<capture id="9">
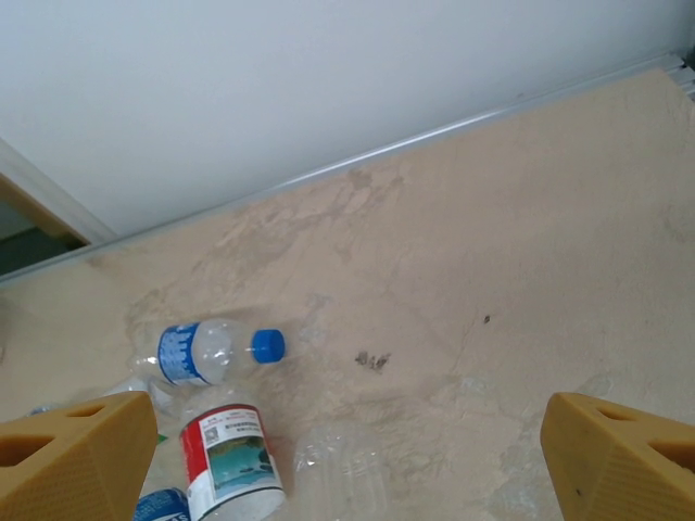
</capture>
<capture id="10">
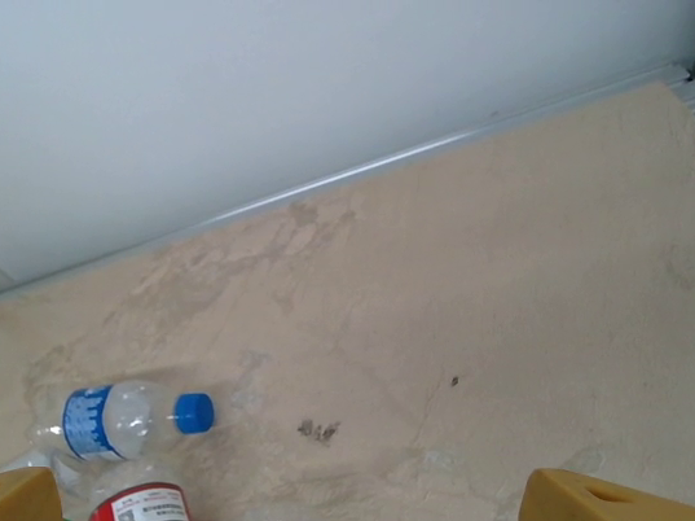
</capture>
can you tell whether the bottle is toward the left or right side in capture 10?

left

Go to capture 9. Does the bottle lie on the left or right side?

left

